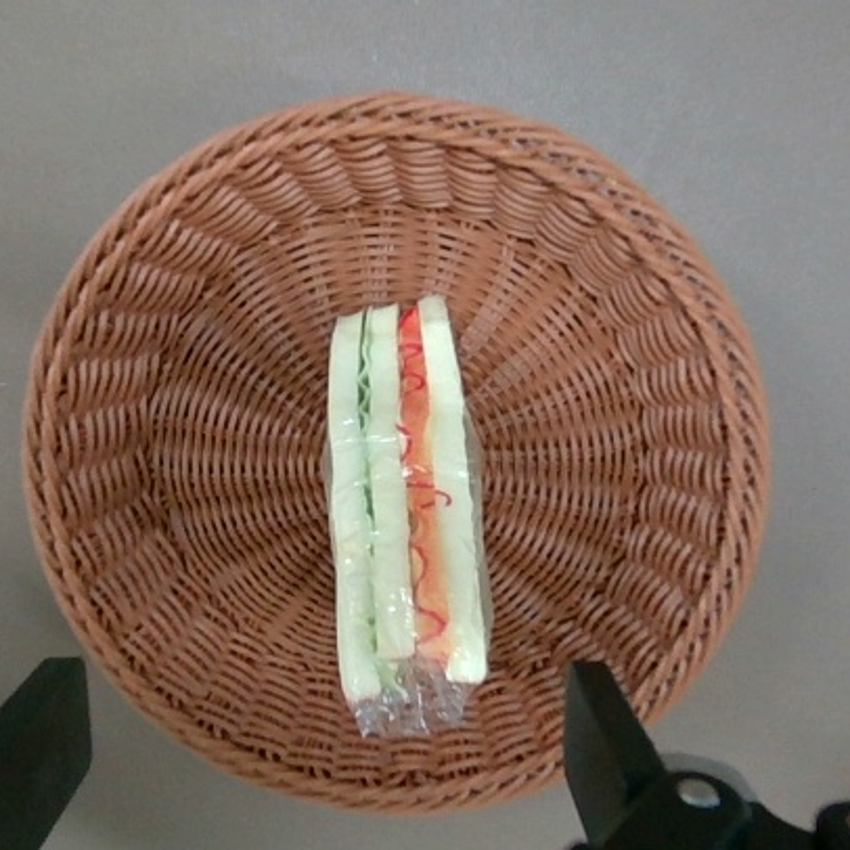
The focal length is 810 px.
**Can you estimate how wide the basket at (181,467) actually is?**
Probably around 28.9 centimetres.

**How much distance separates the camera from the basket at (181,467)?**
The depth is 36.7 centimetres.

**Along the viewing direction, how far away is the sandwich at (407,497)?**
The depth is 27.8 centimetres.

